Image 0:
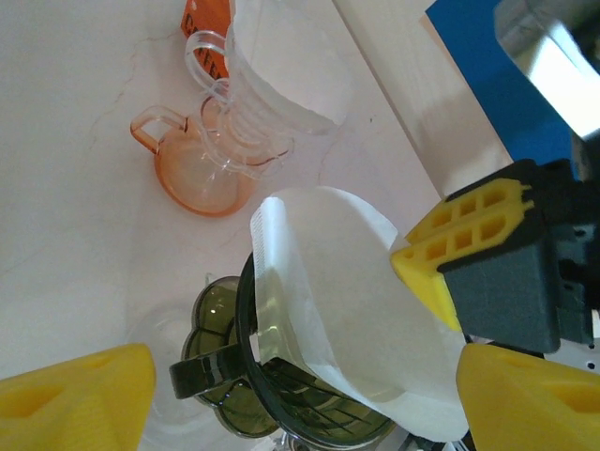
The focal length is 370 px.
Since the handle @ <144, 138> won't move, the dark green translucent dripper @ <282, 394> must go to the left in the image to meet it.
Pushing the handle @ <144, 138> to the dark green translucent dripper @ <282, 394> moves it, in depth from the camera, closer
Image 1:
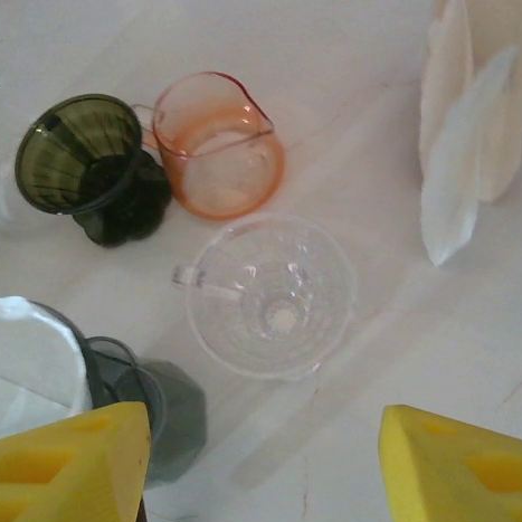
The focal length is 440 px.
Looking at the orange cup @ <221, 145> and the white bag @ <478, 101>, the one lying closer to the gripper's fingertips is the white bag.
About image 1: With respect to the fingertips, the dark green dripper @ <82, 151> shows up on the left side of the frame.
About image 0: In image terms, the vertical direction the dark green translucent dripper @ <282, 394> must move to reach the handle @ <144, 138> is up.
